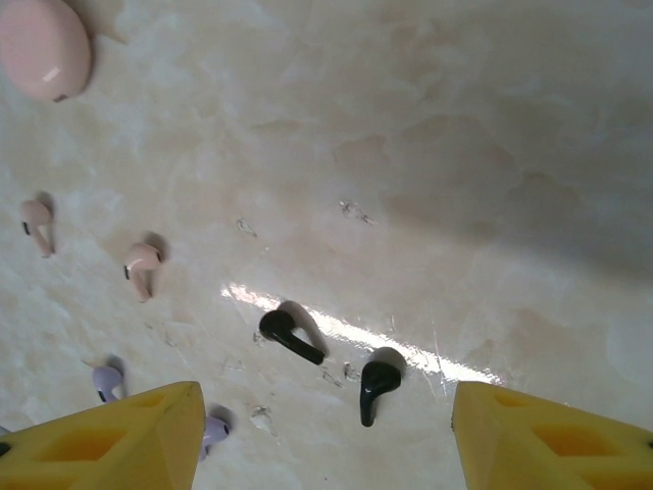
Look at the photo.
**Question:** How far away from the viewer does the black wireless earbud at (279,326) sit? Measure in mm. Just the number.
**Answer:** 175

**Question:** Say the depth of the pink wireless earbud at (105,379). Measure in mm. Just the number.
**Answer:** 223

